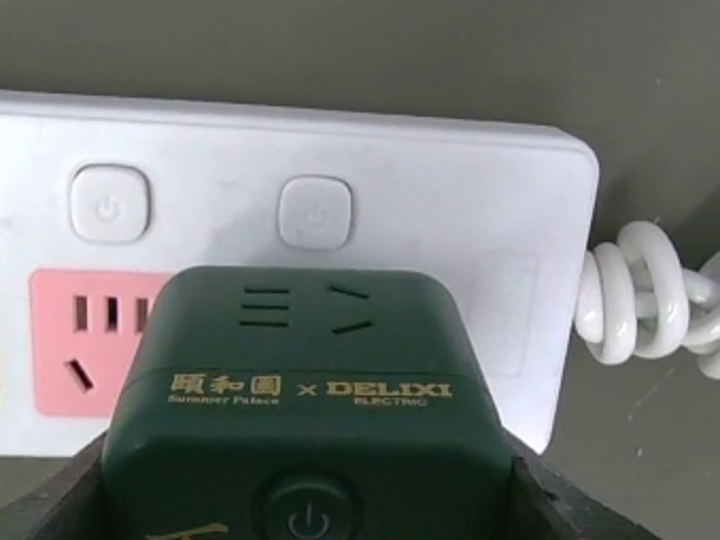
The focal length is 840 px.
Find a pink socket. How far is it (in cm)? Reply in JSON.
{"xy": [88, 339], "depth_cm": 17.4}
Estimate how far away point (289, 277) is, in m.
0.152
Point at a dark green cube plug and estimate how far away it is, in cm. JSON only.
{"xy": [311, 481], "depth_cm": 11.2}
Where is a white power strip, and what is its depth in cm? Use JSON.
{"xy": [544, 275], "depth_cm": 18.5}
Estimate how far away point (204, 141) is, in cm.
16.5
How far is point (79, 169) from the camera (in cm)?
16.3
